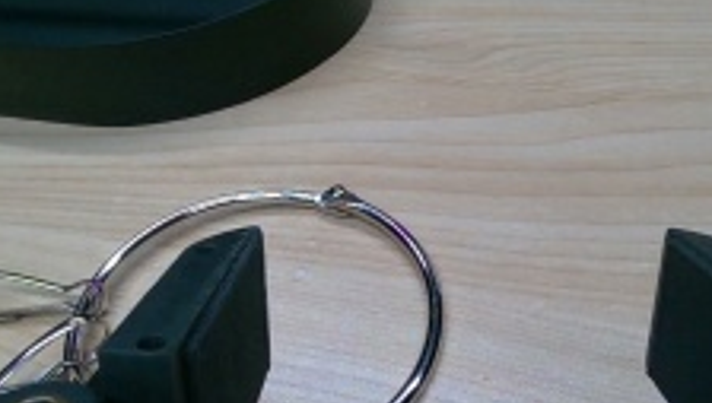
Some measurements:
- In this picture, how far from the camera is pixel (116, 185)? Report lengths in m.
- That's 0.212 m.
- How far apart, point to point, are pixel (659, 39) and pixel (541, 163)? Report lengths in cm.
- That's roughly 7.7 cm.
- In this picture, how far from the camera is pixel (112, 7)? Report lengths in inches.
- Approximately 12.0 in.
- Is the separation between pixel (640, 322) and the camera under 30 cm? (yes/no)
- Yes
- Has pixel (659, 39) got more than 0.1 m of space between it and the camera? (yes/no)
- Yes
